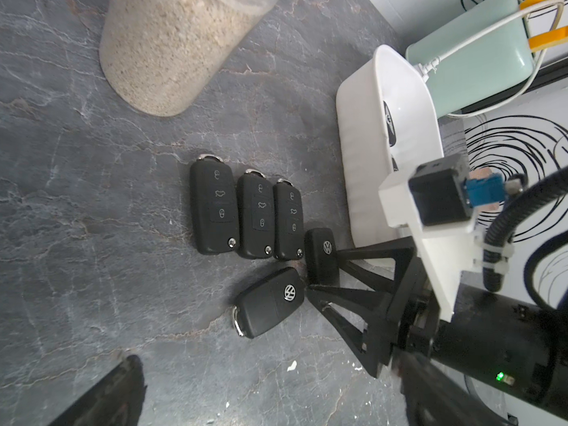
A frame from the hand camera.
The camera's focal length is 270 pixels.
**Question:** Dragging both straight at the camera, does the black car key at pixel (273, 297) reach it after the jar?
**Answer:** yes

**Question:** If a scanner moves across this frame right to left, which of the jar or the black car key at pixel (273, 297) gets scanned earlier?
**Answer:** the black car key

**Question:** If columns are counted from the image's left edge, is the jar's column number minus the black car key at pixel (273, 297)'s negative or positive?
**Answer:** negative

